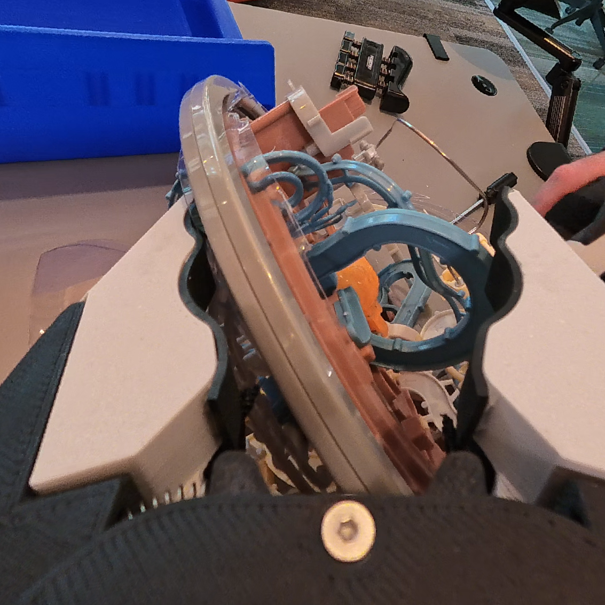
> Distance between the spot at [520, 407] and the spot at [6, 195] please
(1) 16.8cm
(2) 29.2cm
(2) 29.2cm
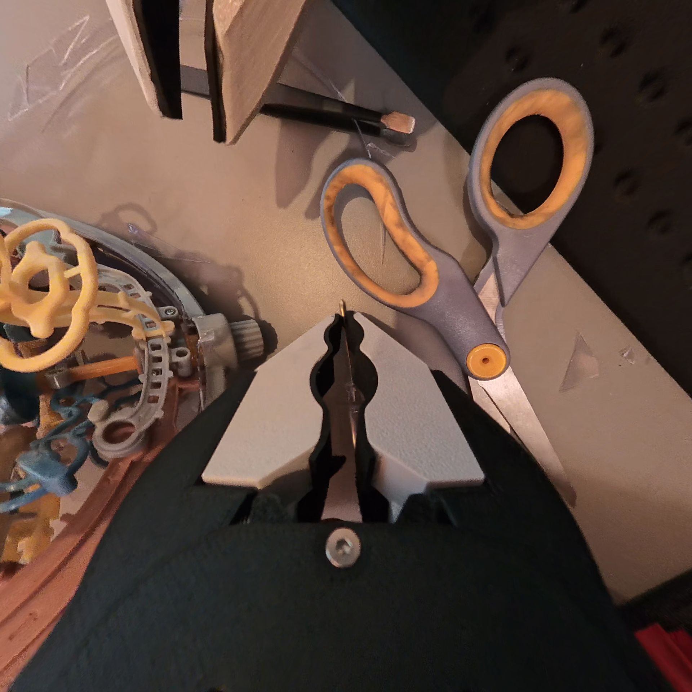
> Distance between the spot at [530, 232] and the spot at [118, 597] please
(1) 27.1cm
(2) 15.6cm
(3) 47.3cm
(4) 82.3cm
(2) 15.6cm
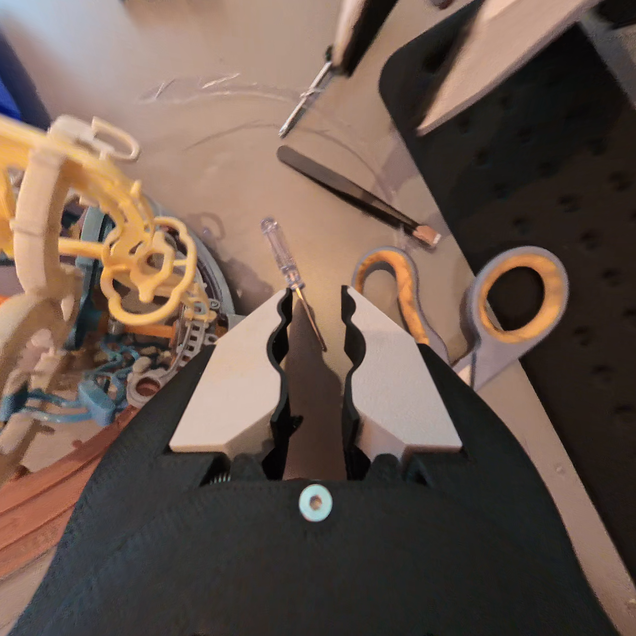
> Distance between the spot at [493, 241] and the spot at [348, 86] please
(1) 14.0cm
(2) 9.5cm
(1) 14.0cm
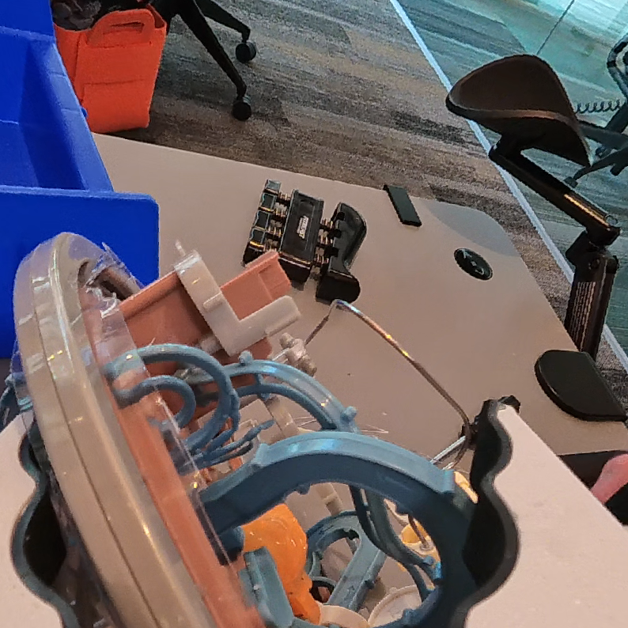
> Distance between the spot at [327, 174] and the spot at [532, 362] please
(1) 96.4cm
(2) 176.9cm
(2) 176.9cm
